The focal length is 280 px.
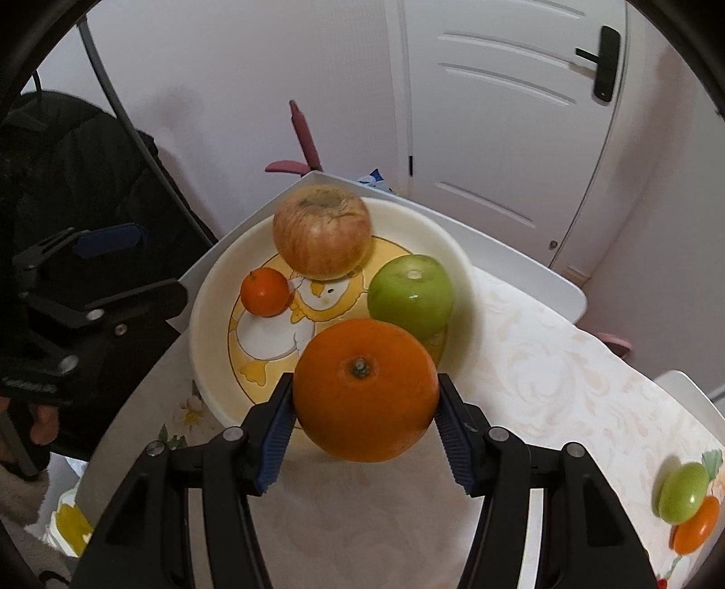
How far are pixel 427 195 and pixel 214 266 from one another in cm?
123.1

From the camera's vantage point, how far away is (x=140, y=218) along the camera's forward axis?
33.3cm

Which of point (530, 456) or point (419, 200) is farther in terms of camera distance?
point (419, 200)

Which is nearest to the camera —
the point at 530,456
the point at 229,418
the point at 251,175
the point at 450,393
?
the point at 530,456

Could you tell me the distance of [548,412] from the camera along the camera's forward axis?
0.475 feet

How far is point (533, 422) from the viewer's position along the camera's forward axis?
0.144 m

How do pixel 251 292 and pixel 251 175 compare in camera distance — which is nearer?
pixel 251 292

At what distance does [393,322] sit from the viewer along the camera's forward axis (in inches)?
6.01

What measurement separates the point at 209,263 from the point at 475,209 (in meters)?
1.176

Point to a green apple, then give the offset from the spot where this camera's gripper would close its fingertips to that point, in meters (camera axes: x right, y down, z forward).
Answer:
(409, 294), offset (0.024, -0.044, 0.017)

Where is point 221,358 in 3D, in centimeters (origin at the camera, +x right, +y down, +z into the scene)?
(-10.0, 3.5, 17.7)

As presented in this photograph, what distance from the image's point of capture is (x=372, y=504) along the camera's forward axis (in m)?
0.133

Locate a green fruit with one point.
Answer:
(682, 492)

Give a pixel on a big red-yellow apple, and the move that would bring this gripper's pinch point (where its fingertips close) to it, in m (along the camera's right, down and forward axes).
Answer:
(322, 235), offset (-0.025, -0.080, 0.032)

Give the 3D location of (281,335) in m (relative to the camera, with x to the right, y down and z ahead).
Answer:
(-0.058, 0.019, 0.193)

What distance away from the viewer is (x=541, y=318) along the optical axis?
17.7 centimetres

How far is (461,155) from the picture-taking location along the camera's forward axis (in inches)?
37.15

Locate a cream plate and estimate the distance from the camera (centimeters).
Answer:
[199, 326], 17.2 centimeters

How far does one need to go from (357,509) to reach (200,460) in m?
0.110

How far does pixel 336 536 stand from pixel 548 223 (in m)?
1.183

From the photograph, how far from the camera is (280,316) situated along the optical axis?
7.88 inches

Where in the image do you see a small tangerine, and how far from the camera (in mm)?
(265, 292), 179 mm
